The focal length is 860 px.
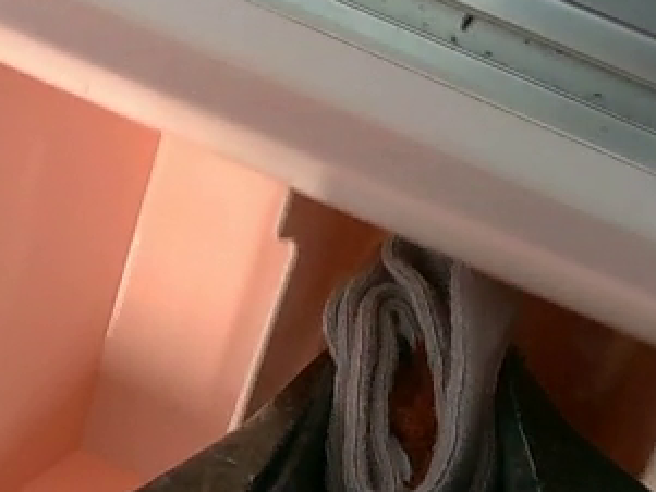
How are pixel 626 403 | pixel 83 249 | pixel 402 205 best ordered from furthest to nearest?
pixel 83 249, pixel 626 403, pixel 402 205

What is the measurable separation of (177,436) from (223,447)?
12.4cm

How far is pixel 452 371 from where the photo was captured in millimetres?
124

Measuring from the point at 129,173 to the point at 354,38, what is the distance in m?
0.059

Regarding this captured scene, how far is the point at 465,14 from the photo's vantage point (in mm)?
196

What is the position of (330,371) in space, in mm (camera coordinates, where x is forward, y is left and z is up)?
(130, -1, -19)

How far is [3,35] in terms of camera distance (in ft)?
0.382

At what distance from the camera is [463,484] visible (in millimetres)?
116

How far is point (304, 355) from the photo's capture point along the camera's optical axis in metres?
0.151

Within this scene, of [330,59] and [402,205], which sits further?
[330,59]

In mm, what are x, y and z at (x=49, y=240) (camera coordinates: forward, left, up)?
(184, 56, 1)

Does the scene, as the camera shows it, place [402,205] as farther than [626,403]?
No

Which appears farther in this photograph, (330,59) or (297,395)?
(330,59)

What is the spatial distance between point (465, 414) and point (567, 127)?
0.294 ft

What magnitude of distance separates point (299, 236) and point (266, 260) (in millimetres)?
75

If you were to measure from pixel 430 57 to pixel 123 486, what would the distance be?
0.426 feet

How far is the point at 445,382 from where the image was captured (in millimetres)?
125

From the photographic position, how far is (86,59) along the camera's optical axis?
115 millimetres

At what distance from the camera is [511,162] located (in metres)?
0.182

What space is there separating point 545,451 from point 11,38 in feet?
0.276

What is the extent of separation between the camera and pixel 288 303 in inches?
5.54

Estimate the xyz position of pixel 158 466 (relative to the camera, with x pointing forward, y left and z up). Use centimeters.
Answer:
(22.3, 4.2, -5.6)

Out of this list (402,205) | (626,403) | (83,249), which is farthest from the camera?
(83,249)
